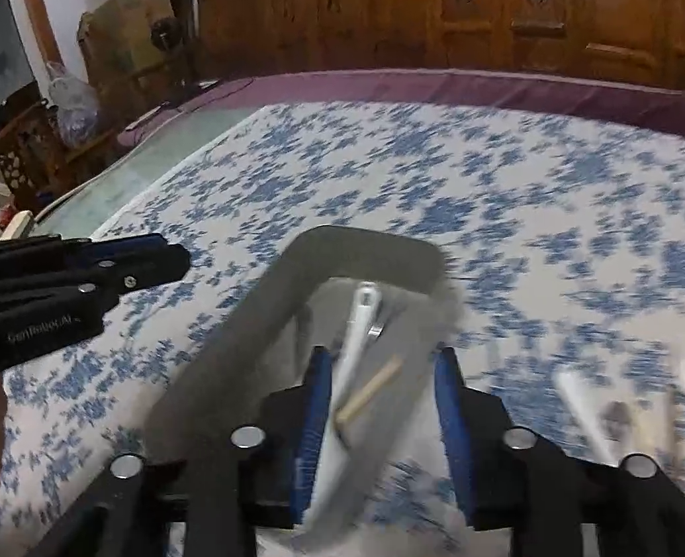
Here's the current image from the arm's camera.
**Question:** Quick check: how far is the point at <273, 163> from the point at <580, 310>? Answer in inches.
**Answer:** 17.4 in.

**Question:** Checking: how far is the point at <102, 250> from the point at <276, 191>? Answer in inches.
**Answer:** 12.6 in.

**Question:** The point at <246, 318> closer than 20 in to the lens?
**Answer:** Yes.

